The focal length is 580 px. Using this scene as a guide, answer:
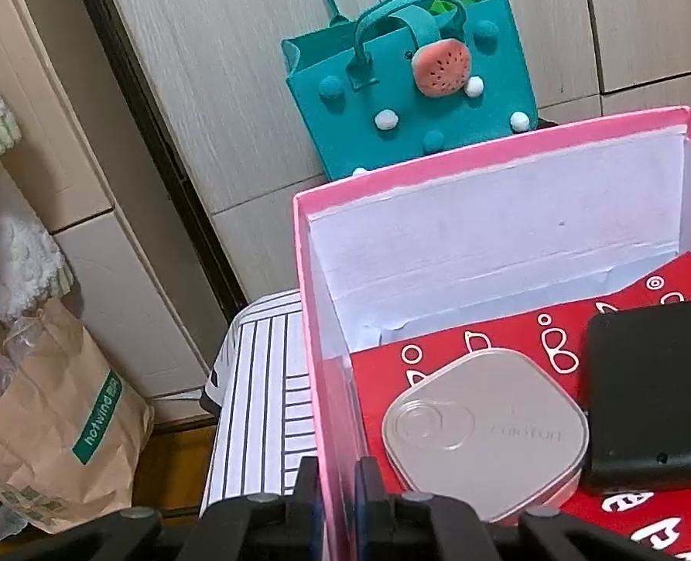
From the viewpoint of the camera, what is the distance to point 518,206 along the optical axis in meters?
0.269

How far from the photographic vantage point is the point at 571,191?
0.267 m

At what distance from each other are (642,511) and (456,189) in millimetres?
161

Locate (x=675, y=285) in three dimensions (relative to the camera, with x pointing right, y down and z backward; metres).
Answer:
(0.172, -0.001, -0.266)

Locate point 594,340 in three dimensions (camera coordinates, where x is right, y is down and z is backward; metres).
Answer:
(0.115, 0.026, -0.248)

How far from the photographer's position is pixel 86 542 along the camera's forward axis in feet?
0.242

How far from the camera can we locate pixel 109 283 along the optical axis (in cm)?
105.1

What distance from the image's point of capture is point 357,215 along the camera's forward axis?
0.264 metres

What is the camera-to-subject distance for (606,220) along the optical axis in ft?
0.905

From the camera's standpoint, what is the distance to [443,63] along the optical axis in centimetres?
62.8

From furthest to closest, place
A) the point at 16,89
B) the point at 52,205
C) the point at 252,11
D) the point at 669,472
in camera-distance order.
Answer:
the point at 52,205, the point at 16,89, the point at 252,11, the point at 669,472

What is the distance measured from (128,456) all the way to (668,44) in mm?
1233

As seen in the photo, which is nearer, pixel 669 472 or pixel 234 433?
pixel 669 472

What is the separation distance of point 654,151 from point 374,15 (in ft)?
1.132

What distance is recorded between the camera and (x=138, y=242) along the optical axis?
3.339 ft

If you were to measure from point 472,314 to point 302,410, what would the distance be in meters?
0.102

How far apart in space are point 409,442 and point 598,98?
3.003 feet

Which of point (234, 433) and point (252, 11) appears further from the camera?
point (252, 11)

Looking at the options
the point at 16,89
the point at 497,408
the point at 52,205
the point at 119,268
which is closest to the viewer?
the point at 497,408

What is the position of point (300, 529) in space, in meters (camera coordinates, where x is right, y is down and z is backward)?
(-0.008, 0.044, -0.096)

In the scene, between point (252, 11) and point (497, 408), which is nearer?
point (497, 408)

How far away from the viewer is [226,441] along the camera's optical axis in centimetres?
29.8

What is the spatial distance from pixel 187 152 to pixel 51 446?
501 millimetres
